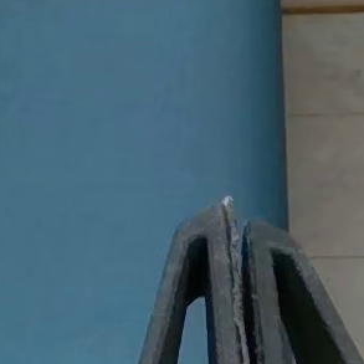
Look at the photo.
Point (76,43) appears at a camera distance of 903 millimeters.
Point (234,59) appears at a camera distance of 852 millimeters.
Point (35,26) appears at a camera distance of 934 millimeters.
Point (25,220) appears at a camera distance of 722 millimeters.
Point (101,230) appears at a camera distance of 705 millimeters.
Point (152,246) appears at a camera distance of 689 millimeters.
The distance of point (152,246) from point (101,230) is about 50 millimeters.
